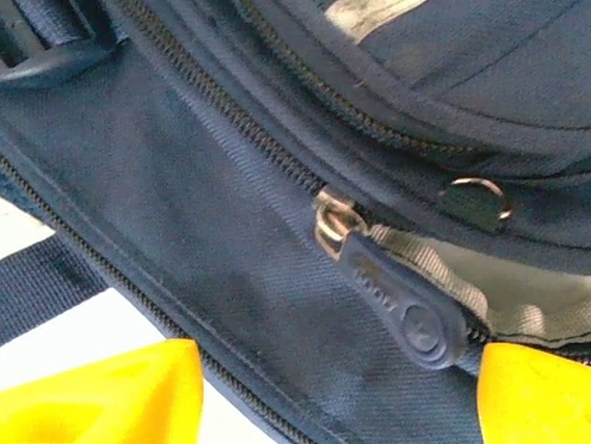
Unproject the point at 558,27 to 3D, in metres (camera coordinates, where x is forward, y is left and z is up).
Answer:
(0.098, -0.049, 0.036)

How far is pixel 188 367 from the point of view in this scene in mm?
89

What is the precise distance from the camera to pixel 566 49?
3.77 inches

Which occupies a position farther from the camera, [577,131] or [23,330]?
[23,330]

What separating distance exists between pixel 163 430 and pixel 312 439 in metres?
0.065

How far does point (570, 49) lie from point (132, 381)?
0.092m

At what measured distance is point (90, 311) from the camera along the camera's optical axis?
0.190m

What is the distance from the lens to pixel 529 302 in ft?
0.372

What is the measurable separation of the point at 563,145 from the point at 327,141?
0.140ft

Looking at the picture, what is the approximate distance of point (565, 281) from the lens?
0.111m

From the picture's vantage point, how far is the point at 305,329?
135mm

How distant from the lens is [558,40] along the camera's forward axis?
0.318ft

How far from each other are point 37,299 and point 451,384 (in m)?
0.127

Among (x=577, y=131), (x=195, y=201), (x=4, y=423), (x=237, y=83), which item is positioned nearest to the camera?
(x=4, y=423)

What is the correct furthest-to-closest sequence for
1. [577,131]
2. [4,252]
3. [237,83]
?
[4,252]
[237,83]
[577,131]

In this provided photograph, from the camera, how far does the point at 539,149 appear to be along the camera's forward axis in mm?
92

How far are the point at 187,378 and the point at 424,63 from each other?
6.8cm

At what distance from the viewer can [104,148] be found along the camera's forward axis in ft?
0.492

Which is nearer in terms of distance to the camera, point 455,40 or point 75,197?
point 455,40

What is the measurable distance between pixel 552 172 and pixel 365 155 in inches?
1.36

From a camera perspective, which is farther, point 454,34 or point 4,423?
point 454,34

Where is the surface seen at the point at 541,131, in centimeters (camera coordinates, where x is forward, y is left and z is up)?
(9.2, -4.3, 1.6)

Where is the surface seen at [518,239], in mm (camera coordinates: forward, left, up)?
(98, -41, -3)
